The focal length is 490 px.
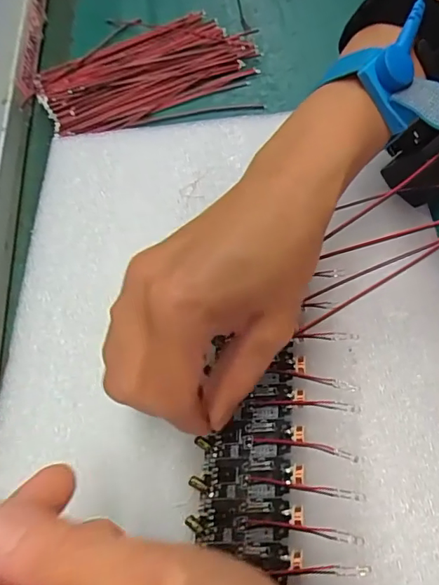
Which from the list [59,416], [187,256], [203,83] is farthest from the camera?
[203,83]

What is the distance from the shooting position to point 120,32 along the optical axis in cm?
40.3

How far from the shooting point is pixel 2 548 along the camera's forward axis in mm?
141

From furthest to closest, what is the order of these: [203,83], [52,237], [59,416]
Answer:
[203,83] > [52,237] > [59,416]

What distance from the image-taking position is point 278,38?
14.49 inches

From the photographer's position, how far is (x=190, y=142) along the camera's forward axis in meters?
0.31

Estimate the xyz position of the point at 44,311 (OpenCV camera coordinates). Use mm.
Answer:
(-81, 10, 269)

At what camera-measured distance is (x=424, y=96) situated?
18.5cm

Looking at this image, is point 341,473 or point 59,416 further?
point 59,416

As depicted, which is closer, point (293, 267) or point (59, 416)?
point (293, 267)

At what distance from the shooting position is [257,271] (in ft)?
0.56

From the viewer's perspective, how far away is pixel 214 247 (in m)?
0.17

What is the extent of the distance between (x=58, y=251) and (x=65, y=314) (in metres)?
0.04

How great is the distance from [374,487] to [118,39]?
36.9 cm

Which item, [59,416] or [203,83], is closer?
[59,416]

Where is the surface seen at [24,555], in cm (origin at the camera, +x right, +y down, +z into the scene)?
(-4.7, 6.8, 13.9)

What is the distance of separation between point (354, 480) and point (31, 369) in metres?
0.16

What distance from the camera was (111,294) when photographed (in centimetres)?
26.8

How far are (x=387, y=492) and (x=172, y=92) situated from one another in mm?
294

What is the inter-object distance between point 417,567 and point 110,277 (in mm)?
197

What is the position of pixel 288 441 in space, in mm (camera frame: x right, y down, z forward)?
(31, 62, 199)

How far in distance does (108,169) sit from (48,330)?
4.22 inches

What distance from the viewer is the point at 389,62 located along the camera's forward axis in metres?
0.19
